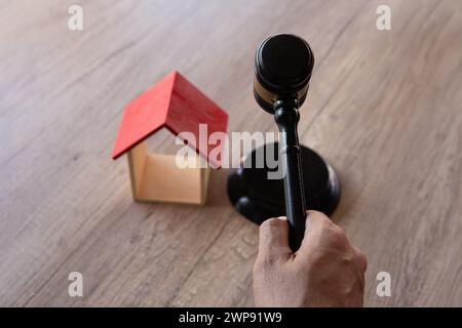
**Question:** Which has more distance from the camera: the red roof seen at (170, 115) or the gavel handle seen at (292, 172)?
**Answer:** The red roof.

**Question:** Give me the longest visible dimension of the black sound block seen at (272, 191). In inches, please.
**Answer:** 4.5 in.

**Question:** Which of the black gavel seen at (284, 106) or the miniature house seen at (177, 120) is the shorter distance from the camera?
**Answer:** The black gavel.

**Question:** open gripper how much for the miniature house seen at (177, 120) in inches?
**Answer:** 4.2 in.

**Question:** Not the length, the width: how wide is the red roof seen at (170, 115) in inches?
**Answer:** 3.9 in.

